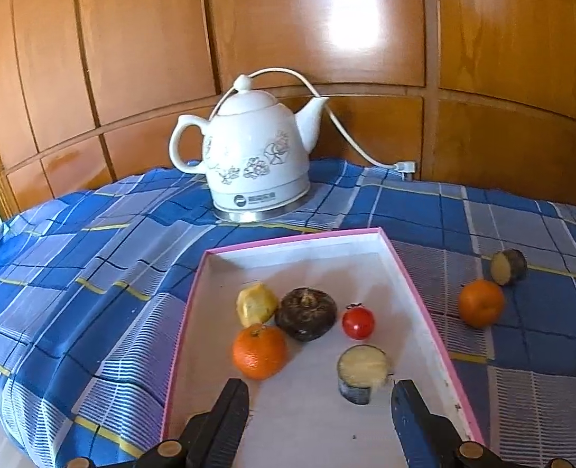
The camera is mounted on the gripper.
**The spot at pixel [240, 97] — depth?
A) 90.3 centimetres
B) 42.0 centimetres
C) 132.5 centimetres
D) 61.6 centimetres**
B

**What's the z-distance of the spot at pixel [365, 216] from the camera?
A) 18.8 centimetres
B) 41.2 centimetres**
B

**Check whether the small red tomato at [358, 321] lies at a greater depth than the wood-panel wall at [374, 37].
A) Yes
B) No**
B

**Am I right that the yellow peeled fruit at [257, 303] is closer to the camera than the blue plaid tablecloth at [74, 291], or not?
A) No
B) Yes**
B

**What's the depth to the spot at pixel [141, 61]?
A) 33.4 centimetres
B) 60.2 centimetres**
B

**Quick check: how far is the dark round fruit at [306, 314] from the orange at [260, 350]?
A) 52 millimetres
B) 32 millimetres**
A

